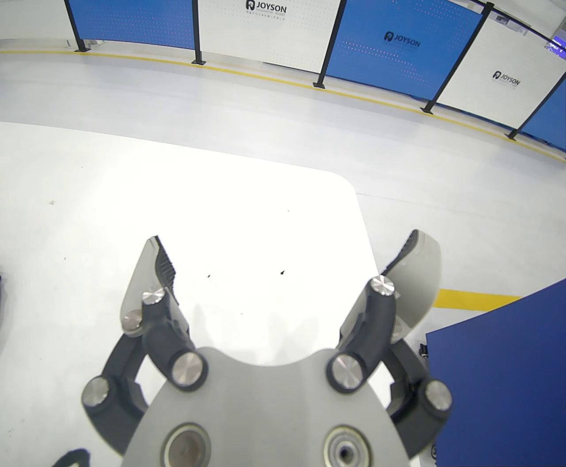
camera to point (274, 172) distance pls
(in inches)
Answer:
approx. 15.8 inches
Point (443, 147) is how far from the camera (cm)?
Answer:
approx. 202.9 centimeters
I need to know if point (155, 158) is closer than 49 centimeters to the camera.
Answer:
yep
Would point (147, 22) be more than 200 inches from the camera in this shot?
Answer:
nope
